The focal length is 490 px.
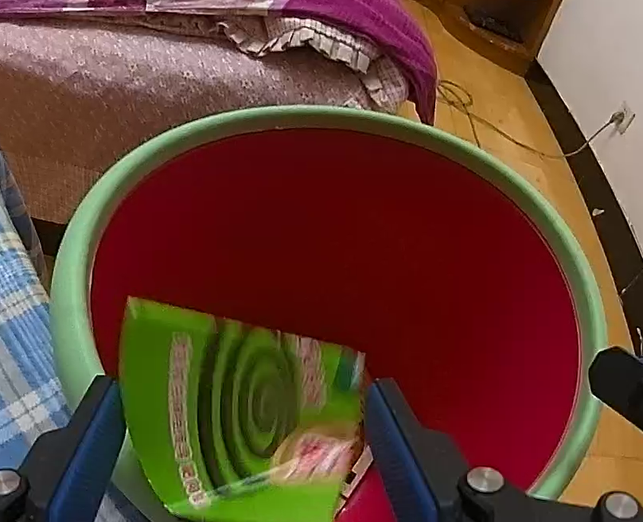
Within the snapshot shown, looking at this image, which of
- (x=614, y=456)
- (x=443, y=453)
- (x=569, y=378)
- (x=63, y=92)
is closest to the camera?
(x=443, y=453)

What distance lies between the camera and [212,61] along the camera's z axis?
1.762 feet

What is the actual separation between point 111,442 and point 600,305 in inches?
8.62

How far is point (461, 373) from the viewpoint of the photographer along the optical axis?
298mm

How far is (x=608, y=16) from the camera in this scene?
142.7 centimetres

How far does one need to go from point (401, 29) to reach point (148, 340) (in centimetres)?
55.6

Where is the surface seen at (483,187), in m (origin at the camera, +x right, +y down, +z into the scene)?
(0.094, -0.042, 0.270)

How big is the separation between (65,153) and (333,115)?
0.455 m

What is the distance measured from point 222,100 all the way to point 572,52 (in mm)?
1761

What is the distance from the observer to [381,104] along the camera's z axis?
1.851ft

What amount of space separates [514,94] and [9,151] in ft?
6.325

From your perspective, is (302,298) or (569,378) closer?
(569,378)

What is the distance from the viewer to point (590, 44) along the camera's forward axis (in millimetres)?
1550

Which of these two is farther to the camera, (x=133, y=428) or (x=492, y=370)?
(x=492, y=370)

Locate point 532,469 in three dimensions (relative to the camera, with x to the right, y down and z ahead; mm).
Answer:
(93, 88, 182)

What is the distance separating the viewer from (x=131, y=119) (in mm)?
542

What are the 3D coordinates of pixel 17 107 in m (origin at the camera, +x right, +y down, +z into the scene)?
(-0.393, -0.206, 0.529)

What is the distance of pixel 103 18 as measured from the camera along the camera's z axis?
0.538 meters

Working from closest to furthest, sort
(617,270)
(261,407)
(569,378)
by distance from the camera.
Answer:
(261,407) < (569,378) < (617,270)

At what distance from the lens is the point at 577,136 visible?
1.599 meters

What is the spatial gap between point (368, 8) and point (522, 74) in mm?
1883

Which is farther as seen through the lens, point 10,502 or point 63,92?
point 63,92

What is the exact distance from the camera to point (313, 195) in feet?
0.993
